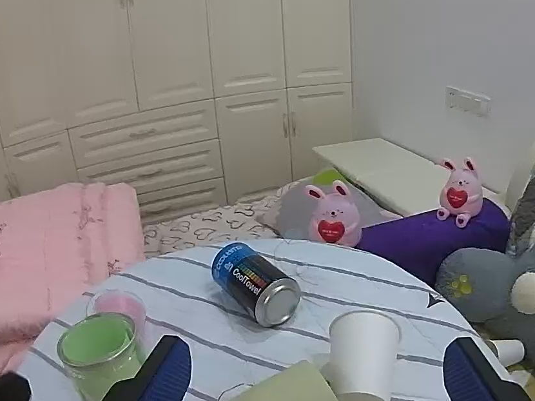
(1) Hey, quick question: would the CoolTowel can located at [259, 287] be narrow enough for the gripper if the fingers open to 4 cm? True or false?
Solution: false
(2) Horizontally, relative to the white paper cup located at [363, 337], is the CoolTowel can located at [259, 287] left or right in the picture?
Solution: left
